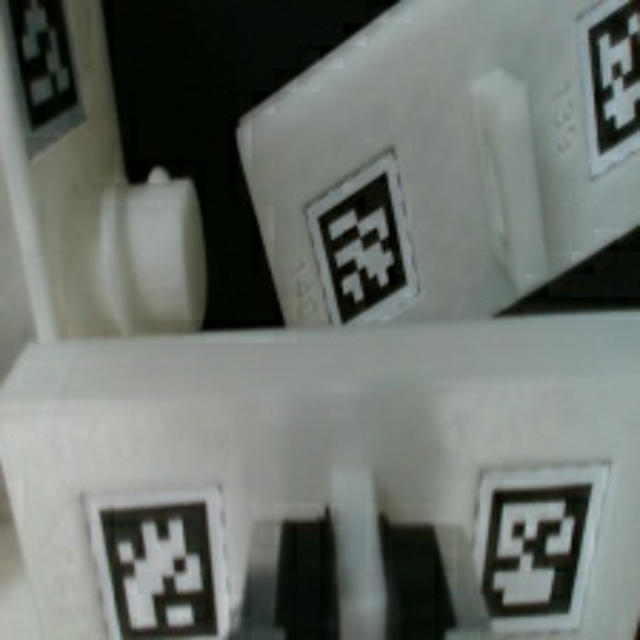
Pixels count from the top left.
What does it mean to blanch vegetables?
Boil them briefly, then chill in ice water.
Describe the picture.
A close-up view shows a dark gripper at a white panel with square coded tags, with more tagged white pieces behind it against a dark background.
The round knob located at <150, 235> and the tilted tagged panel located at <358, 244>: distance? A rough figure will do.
~6cm
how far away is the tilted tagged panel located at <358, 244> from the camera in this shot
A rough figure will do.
~13cm
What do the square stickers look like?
They have blocky black-and-white patterns with a white border around a black frame.
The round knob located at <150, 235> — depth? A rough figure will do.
~10cm
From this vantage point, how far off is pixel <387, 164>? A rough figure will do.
~12cm
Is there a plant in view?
No, there isn't.
